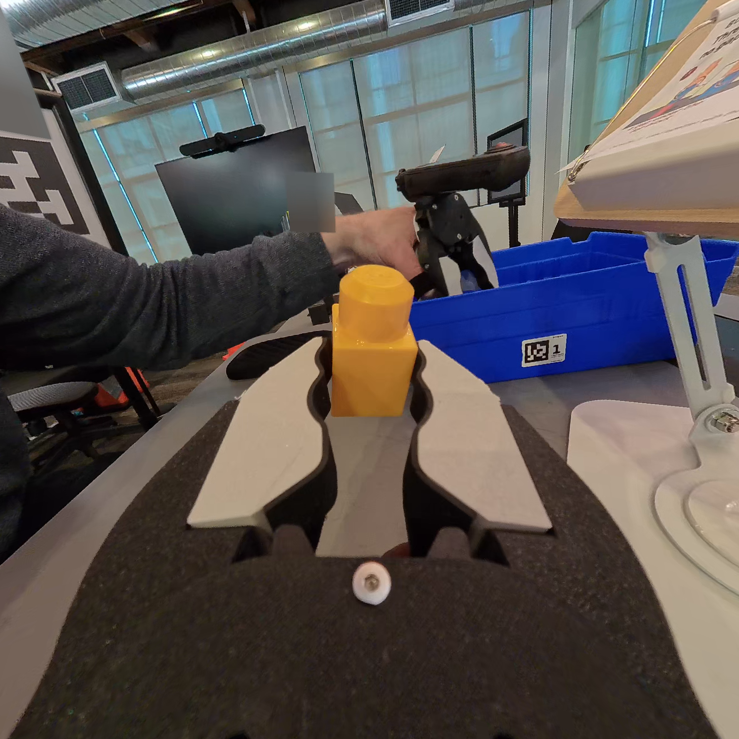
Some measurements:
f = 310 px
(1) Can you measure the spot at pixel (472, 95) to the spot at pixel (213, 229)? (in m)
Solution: ~3.76m
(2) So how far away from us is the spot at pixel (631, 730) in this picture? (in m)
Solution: ~0.04m
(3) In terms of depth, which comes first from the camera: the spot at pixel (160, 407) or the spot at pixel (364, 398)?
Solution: The spot at pixel (364, 398)
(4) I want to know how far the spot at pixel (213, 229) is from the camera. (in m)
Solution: ~3.57m
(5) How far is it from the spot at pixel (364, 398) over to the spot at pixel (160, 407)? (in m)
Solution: ~2.61m
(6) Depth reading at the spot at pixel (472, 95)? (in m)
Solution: ~4.07m
